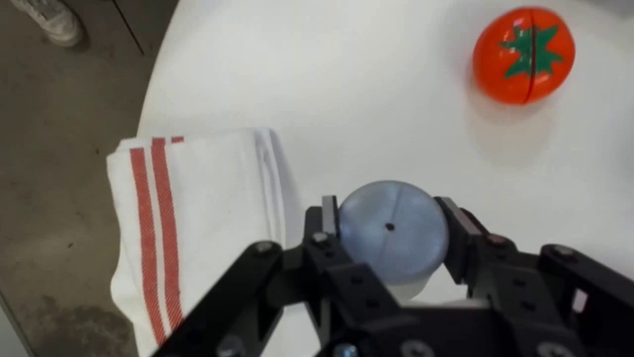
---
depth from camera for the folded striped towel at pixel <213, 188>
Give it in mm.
around 261 millimeters
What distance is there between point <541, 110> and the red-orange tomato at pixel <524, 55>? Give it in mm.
around 62 millimeters
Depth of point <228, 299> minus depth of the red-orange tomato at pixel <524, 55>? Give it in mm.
around -125 millimeters
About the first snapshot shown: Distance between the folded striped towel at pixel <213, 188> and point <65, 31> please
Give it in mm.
around 1079 millimeters
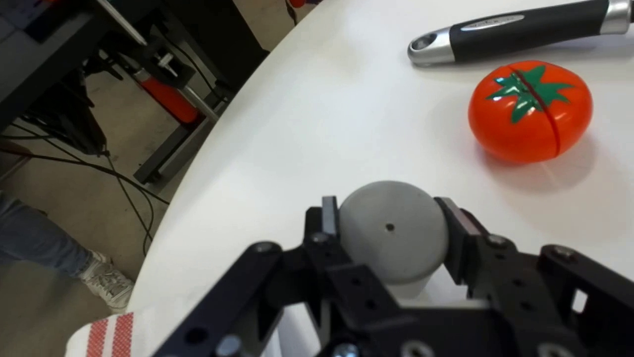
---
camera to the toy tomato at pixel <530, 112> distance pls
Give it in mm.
around 180 millimeters
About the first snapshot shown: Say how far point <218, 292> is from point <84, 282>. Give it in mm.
around 1334 millimeters
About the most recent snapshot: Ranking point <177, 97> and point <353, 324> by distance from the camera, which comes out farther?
point <177, 97>
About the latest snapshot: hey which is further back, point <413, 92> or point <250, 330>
point <413, 92>
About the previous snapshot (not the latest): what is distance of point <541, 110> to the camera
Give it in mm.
around 263 millimeters
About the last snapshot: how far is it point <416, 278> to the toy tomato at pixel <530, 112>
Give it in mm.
around 107 millimeters
